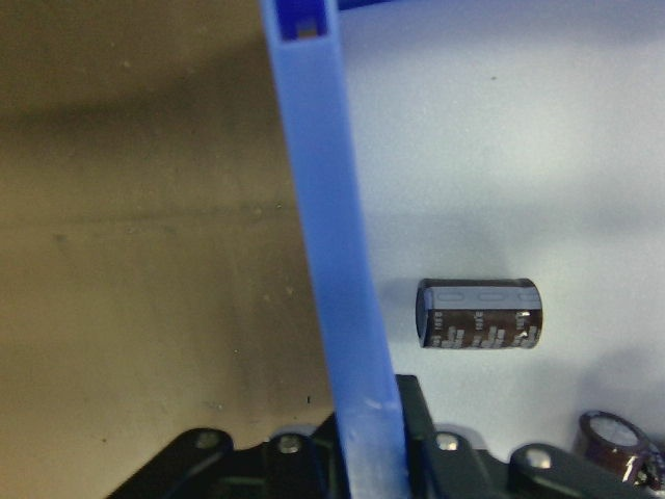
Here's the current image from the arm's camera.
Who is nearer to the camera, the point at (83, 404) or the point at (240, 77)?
point at (240, 77)
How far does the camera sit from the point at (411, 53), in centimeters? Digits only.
22.0
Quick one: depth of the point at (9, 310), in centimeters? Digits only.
26.9
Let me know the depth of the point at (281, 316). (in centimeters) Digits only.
27.9
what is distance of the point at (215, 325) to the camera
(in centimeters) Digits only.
27.9
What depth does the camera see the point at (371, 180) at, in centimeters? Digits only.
24.4
